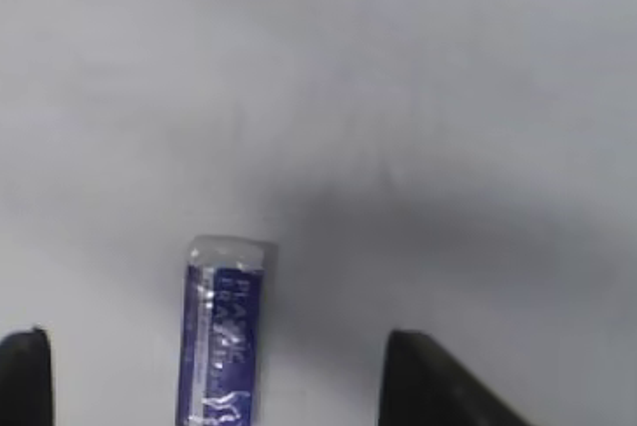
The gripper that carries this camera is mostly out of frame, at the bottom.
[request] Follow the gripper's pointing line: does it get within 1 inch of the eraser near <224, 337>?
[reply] no
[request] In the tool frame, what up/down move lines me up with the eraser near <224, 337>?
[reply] down: 0.052 m
